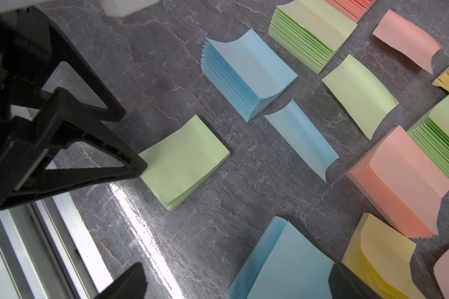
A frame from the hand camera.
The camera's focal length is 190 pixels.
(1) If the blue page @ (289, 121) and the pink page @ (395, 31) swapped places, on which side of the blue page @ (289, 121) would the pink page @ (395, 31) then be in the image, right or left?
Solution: Left.
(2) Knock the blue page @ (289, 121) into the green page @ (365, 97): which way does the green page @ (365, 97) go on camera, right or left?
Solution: Right.
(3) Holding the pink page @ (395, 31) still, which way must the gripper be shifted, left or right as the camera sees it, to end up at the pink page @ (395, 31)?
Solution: Right.
